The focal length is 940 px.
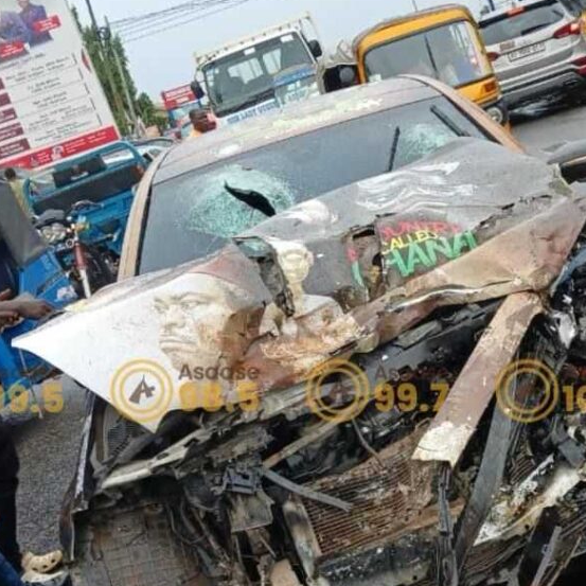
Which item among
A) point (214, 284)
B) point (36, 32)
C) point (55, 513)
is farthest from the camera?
point (36, 32)

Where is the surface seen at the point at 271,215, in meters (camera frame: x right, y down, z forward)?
(-0.09, -0.31, 3.81)

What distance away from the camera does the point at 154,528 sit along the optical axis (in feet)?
8.77

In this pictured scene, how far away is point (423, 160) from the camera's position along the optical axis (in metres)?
3.74

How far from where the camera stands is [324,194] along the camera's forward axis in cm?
370

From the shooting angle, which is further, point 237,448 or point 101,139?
point 101,139

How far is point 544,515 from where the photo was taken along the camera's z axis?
259 cm

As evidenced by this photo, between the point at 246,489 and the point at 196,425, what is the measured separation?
292 millimetres

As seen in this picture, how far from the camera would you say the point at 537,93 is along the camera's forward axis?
1404 centimetres

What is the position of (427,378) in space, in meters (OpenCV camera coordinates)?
(0.40, 0.26, 2.79)

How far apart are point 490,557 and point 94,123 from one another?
9793mm

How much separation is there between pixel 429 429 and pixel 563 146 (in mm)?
1960

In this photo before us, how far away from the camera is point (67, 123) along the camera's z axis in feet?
37.4

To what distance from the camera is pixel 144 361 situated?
2.68 m

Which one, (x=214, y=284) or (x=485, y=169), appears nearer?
(x=214, y=284)

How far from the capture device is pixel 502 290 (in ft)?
9.01

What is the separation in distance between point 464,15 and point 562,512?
35.4 ft

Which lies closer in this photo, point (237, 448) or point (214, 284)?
point (237, 448)

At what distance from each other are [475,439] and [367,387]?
13.7 inches

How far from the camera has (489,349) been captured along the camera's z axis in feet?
8.53

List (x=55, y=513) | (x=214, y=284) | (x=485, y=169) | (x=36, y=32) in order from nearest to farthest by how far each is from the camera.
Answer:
(x=214, y=284) → (x=485, y=169) → (x=55, y=513) → (x=36, y=32)

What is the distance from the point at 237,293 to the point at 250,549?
0.79m

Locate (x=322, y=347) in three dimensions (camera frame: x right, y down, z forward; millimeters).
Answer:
(85, 157, 2695)
